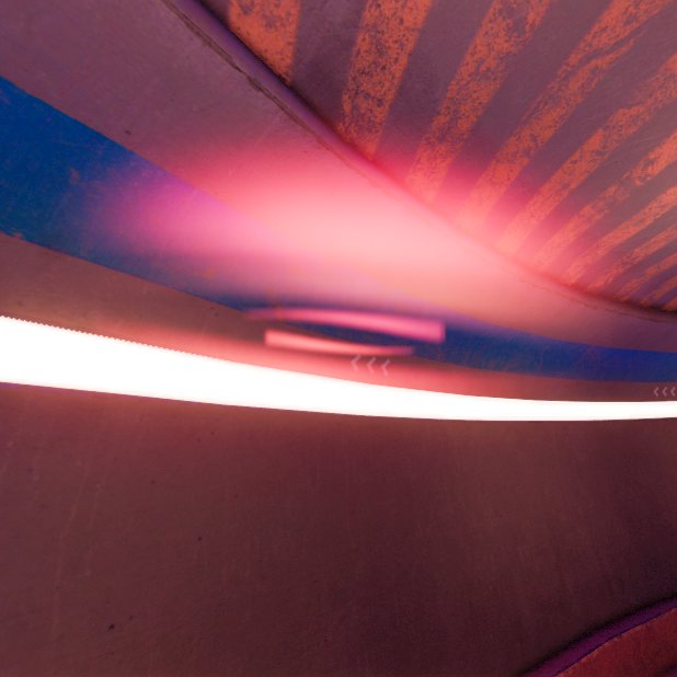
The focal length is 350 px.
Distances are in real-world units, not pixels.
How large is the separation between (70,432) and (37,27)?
14.3ft

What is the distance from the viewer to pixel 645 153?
7.09 m

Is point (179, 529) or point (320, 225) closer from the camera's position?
point (179, 529)

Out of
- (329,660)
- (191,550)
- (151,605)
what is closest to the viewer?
(151,605)

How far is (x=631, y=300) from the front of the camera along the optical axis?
1283 cm

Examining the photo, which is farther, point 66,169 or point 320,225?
point 320,225

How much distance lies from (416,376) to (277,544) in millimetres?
5428

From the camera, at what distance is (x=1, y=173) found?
393cm

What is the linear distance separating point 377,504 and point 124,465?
535cm

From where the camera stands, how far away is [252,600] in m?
5.58

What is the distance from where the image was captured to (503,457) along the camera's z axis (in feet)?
37.6

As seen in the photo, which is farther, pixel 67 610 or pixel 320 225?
pixel 320 225

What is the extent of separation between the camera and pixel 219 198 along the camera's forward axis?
5255 mm

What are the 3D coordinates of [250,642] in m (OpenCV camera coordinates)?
(-1.33, 4.61, 5.38)

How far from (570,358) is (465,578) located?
9211 mm

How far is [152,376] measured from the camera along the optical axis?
5779 millimetres

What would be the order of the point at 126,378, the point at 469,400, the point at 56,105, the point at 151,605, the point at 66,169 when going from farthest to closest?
the point at 469,400 → the point at 126,378 → the point at 151,605 → the point at 66,169 → the point at 56,105

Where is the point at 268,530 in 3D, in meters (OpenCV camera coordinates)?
(-1.20, 3.32, 6.11)

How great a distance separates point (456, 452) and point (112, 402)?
890 centimetres

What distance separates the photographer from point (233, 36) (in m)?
4.26

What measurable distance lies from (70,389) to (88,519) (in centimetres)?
171

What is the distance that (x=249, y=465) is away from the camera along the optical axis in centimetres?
624

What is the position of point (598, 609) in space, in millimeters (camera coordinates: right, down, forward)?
(8321, 8656, 11210)
